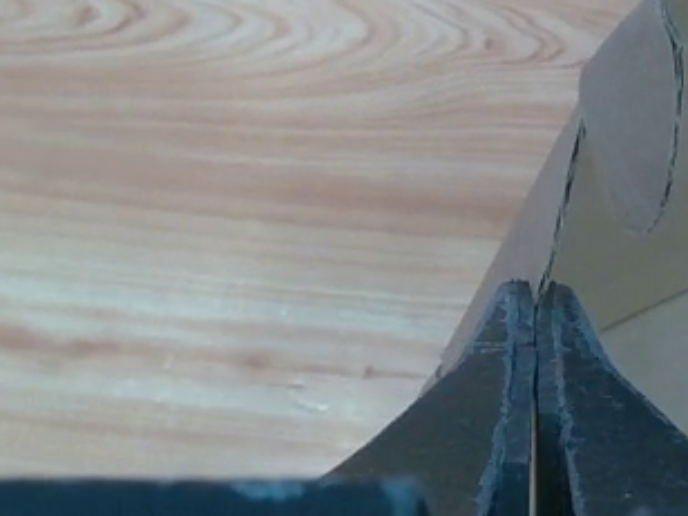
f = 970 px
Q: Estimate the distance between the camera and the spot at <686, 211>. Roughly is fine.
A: Approx. 21 cm
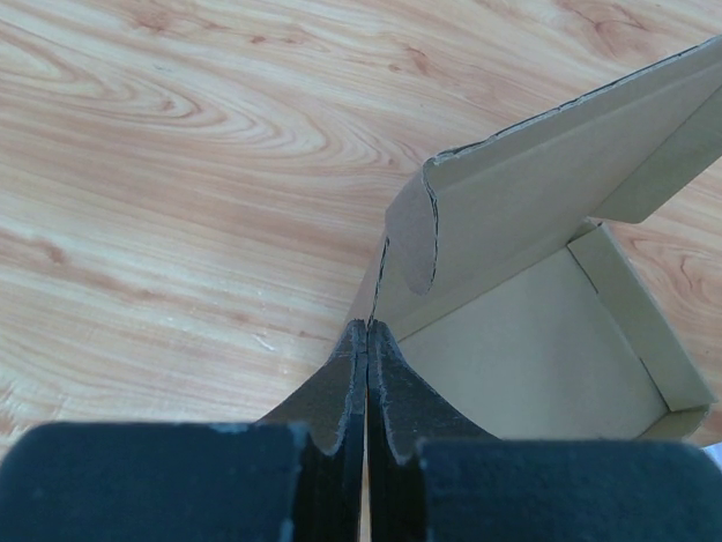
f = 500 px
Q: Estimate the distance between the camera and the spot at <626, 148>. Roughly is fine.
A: Approx. 20 cm
